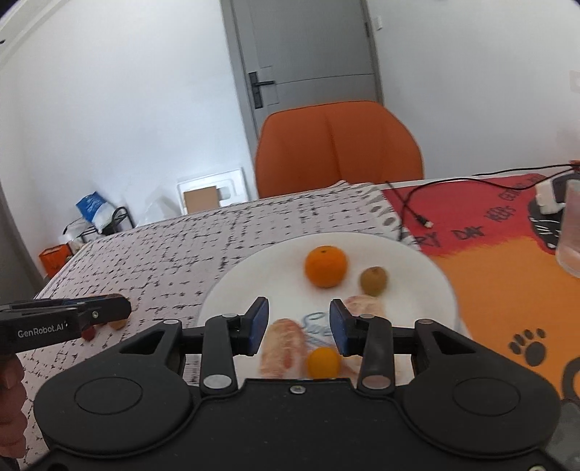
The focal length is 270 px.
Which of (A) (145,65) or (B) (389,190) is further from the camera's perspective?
(A) (145,65)

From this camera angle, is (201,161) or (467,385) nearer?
(467,385)

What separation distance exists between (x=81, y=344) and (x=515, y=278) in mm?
511

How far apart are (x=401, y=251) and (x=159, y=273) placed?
309mm

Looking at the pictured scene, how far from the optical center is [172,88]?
138.3 cm

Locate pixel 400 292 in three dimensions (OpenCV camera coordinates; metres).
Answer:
(0.091, 0.047, 0.225)

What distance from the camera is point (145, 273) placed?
0.344 meters

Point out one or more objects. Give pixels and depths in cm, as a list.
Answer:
- peeled citrus [282,346]: 18.6 cm
- plate [247,286]: 25.4 cm
- small brown fruit [373,281]: 23.2 cm
- tiny orange fruit [323,361]: 17.0 cm

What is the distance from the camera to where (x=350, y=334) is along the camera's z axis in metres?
0.092

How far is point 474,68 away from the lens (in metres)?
0.614

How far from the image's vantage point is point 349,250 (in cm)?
27.2

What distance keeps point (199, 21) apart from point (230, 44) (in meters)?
0.284

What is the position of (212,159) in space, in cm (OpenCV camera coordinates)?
(-54.9, -51.5, 162.8)

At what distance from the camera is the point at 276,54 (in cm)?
133.3

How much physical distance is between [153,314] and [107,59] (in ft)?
6.508

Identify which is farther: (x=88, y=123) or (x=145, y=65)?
(x=88, y=123)

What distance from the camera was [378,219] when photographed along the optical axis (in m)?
0.369

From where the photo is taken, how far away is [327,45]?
131.7cm
